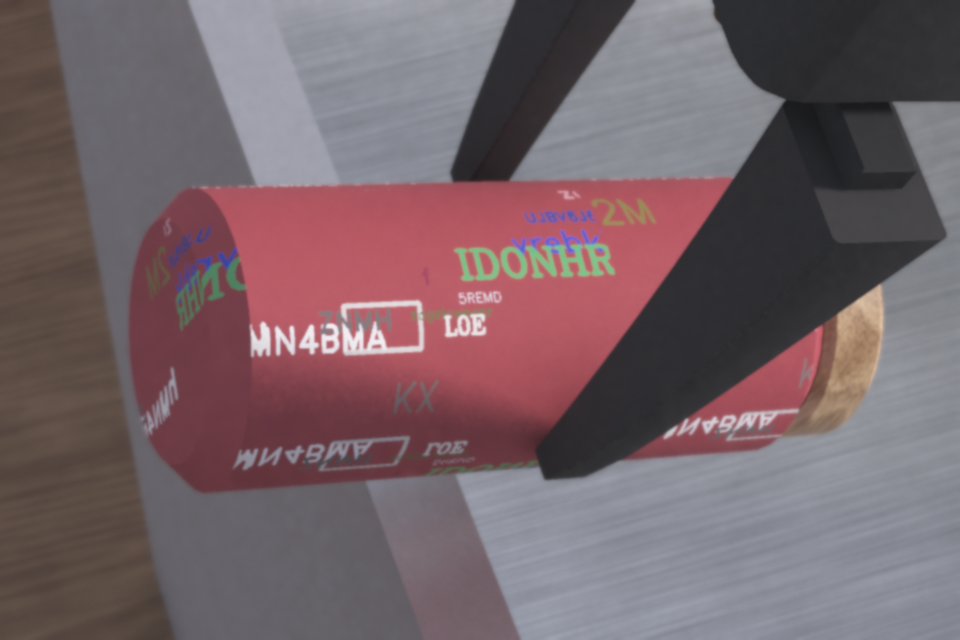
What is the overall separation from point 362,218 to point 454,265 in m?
0.02

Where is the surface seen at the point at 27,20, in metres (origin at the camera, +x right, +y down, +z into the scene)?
(-0.344, -0.228, 1.885)

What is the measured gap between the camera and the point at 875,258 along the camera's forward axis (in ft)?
1.33

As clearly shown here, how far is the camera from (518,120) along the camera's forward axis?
0.51m

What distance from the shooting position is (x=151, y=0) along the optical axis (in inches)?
29.30

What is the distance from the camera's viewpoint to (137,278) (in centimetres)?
50.3

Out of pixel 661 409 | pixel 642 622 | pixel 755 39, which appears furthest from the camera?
pixel 642 622

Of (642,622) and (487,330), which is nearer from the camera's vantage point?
(487,330)

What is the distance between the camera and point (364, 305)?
0.47 meters

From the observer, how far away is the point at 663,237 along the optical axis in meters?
0.51

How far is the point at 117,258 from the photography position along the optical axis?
3.874ft

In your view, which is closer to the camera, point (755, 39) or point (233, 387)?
point (755, 39)

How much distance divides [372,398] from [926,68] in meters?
0.14

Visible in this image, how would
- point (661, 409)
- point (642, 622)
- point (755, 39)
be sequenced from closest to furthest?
point (755, 39)
point (661, 409)
point (642, 622)

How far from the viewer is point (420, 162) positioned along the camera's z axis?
0.80m

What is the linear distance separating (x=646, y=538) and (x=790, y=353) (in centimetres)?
20.6

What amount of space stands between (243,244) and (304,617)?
31.9 centimetres

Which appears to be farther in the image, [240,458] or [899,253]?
[240,458]

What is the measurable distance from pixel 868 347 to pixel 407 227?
109 millimetres

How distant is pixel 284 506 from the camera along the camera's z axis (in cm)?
74.4

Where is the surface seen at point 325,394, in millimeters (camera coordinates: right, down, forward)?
(-29, 14, 473)

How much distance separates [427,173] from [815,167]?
40.5 centimetres

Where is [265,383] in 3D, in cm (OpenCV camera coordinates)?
(-4.0, 1.2, 46.6)
